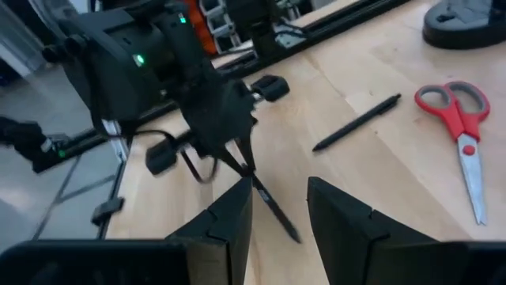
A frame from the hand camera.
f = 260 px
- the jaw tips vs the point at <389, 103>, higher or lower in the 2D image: lower
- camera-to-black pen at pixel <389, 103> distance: 35cm
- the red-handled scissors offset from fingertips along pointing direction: 18cm
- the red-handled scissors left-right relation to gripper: right
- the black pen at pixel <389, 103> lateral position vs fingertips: right 17cm
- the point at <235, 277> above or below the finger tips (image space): below
